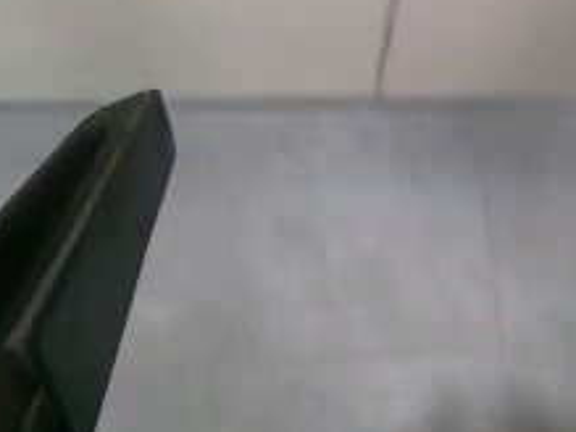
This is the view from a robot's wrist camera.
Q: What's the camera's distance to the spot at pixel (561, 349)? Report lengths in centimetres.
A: about 83.8cm
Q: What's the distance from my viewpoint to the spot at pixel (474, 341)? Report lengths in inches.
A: about 33.1in
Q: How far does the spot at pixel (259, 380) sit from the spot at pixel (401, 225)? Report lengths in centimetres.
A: about 20.9cm
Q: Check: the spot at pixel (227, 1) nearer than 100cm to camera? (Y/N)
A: Y
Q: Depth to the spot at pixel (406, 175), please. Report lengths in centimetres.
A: about 90.4cm
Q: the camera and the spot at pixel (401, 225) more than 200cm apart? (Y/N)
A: N
